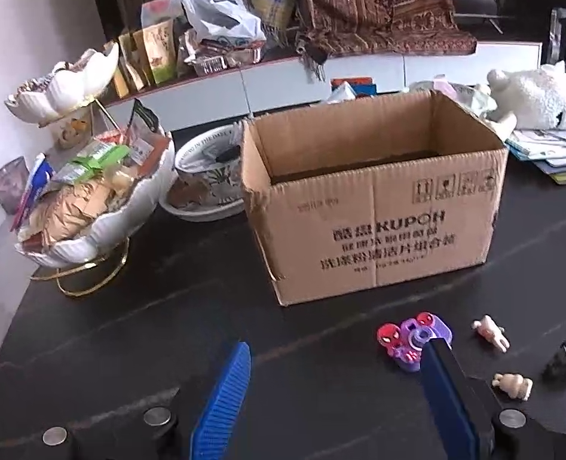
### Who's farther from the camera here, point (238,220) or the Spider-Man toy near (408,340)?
Point (238,220) lies farther out.

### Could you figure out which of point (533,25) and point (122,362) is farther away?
Point (533,25) is the farther one.

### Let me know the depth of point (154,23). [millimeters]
It's roughly 1472 mm from the lens.

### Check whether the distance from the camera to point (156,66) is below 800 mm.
No

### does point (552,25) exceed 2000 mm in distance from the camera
No

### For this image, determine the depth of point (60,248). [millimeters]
378 mm or so.

